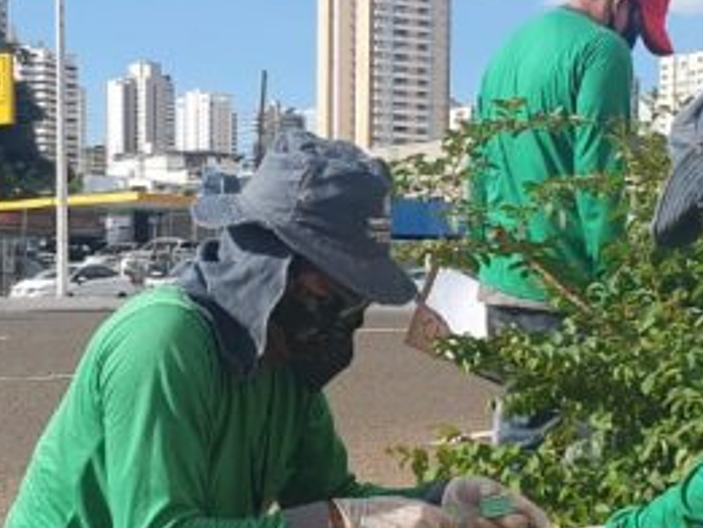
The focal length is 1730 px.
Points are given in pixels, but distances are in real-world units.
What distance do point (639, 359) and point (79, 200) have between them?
50.6 meters

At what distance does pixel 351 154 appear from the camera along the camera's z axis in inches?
122

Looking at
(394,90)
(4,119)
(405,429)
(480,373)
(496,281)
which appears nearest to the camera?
(480,373)

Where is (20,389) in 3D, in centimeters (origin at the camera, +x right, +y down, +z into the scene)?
(-235, 89, 1220)

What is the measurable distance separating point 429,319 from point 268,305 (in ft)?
2.20

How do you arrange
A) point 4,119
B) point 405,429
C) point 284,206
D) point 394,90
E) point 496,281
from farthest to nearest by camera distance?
point 394,90 > point 4,119 > point 405,429 > point 496,281 > point 284,206

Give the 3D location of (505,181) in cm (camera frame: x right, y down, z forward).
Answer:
(38, -20, 428)

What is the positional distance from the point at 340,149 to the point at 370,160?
6 centimetres

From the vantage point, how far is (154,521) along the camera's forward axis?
280cm

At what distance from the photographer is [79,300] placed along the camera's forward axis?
30.7m

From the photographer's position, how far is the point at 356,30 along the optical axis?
6274cm

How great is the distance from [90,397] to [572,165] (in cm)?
186

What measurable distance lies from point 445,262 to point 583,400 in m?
0.45

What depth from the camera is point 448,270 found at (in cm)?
362

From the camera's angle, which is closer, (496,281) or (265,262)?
(265,262)

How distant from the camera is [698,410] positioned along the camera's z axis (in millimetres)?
3275

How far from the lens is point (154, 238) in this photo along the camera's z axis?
6074 cm

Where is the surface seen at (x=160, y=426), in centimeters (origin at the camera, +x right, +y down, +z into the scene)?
(-31, 27, 283)

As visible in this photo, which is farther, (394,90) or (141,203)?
(394,90)

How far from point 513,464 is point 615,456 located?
0.73ft

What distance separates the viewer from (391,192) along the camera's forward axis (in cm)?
333

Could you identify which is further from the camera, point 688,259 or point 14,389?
point 14,389

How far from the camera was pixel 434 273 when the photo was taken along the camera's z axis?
359cm
